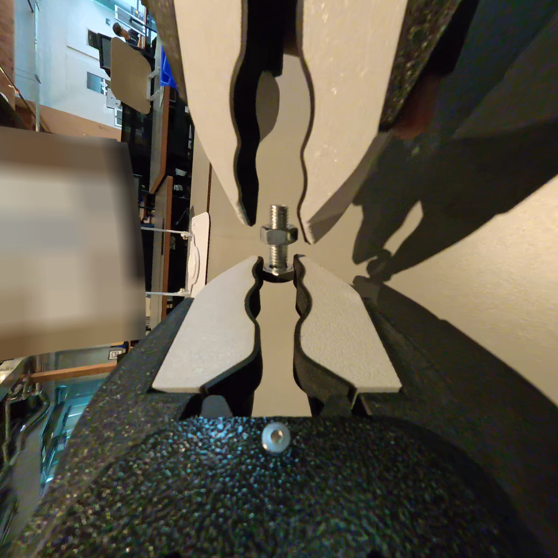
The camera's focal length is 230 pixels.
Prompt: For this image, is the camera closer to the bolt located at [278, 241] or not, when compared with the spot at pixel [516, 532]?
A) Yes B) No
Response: B

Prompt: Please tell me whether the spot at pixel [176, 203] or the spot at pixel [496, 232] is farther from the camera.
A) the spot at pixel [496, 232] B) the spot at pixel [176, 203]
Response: B

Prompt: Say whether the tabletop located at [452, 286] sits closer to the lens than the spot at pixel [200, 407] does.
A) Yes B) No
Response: B

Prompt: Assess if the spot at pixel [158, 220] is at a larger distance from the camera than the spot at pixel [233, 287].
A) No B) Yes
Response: B

